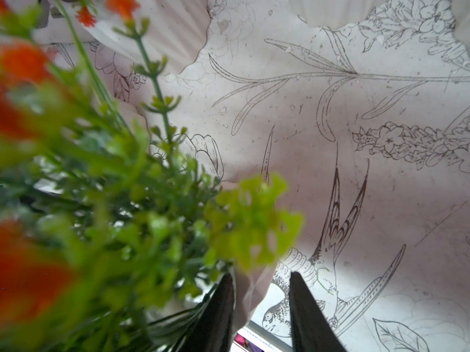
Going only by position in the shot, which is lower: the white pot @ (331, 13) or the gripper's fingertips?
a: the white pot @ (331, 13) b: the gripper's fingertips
b
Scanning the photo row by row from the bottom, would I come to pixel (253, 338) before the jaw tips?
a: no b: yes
b
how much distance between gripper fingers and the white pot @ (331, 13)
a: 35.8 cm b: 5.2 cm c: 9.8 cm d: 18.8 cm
d
